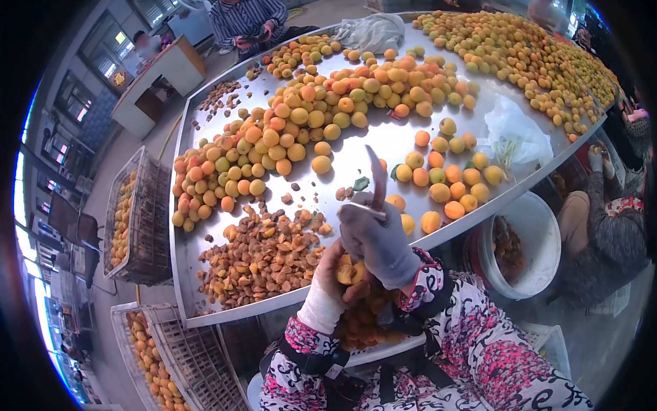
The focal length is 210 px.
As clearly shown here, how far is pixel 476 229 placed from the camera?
50.4 centimetres

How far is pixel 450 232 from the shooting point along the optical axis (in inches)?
13.87

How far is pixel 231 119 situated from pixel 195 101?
416 mm

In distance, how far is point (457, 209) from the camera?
383 millimetres

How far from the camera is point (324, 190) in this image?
20.40 inches

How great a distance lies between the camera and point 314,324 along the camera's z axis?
11.12 inches

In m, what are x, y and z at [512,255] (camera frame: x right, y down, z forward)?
(0.674, 0.181, 0.542)

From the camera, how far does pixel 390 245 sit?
0.660 feet

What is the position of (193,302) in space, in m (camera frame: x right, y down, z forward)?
(-0.400, 0.279, 0.479)

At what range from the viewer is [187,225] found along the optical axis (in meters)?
0.548

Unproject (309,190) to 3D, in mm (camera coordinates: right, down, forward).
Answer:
(-46, -36, 517)

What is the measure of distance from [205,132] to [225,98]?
18.5 centimetres

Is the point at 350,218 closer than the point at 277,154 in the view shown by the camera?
Yes

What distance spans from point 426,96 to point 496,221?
507mm

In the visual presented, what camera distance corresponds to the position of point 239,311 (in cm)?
39.5

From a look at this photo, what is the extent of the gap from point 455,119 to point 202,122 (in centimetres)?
99.1

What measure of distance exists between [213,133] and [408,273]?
2.700 ft

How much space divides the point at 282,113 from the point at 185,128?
0.613 m

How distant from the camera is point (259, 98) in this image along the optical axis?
2.428 ft
